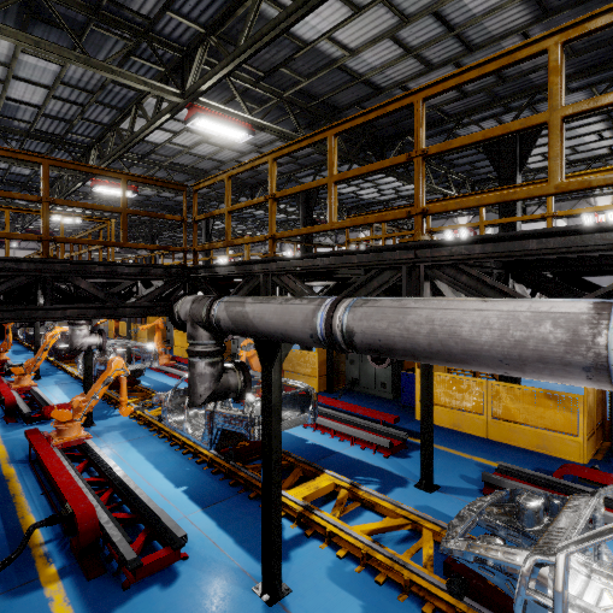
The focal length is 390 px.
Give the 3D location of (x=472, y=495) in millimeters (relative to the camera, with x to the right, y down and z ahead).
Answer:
(3047, 3483, 7493)

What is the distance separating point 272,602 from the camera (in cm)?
477

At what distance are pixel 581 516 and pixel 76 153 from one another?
17.3 metres

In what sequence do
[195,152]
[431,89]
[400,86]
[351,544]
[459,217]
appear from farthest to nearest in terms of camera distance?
1. [459,217]
2. [195,152]
3. [400,86]
4. [351,544]
5. [431,89]

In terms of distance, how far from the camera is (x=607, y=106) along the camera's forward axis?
2.49 m

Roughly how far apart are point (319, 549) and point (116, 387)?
10788mm

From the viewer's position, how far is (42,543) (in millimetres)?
5670

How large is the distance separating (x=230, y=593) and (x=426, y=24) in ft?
33.8

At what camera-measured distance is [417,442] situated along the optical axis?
10.0 m

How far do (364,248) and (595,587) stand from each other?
485 centimetres

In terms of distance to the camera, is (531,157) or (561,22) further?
(531,157)

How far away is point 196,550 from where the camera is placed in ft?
18.6

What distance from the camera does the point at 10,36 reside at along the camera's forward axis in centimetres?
598

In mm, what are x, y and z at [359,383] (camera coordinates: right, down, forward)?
(1952, 2884, 14878)

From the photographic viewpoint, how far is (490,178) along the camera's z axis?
18.4 m

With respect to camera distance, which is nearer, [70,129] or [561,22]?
[561,22]

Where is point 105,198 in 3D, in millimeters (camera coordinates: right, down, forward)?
(-11425, -6164, 20904)

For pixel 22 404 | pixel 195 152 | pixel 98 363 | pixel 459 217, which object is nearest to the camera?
pixel 22 404

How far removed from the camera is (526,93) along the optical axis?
10.5 m

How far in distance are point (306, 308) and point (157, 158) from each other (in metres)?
14.2

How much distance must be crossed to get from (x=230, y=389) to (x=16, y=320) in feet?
9.11

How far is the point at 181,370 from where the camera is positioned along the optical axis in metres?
17.3

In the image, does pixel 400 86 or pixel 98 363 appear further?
pixel 98 363
